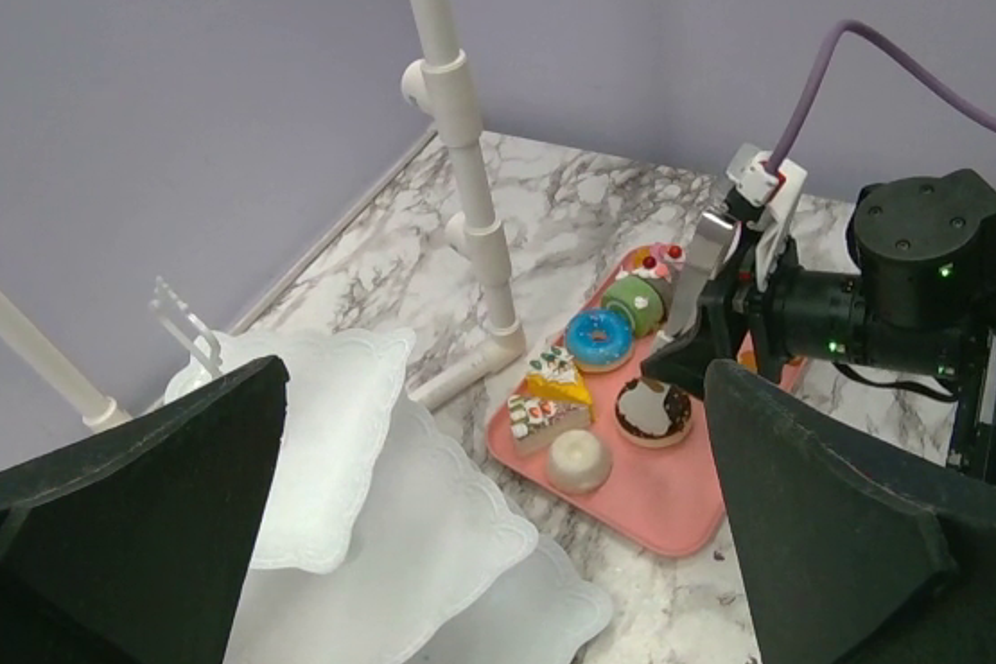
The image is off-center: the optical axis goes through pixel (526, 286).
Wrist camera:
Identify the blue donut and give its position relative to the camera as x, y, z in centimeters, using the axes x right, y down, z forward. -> (7.1, 4.9, 69.1)
